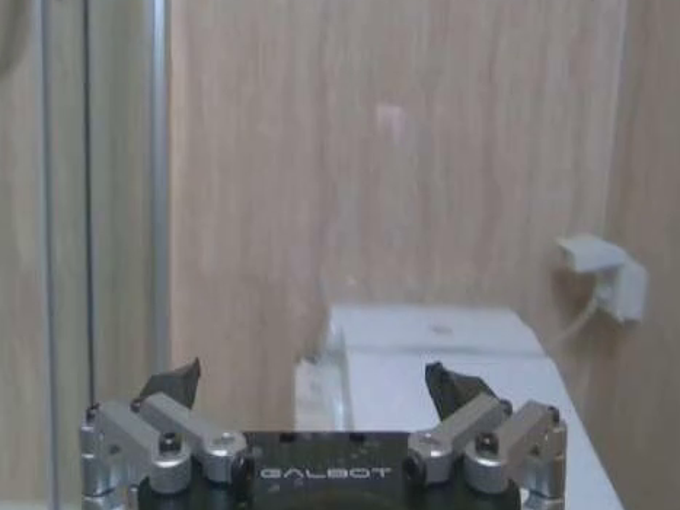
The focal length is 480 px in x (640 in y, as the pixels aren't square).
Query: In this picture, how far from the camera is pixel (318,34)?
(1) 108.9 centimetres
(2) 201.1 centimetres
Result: 1
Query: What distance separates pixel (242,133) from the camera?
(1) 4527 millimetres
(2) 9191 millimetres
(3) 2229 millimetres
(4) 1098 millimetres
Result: 4
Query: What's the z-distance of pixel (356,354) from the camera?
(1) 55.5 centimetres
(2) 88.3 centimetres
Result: 2
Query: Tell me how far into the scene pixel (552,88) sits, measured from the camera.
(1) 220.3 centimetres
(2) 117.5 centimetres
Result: 2
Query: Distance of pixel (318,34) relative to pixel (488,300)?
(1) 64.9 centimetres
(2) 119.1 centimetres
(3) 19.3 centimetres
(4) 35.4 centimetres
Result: 1
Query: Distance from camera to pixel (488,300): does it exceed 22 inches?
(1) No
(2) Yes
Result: 2
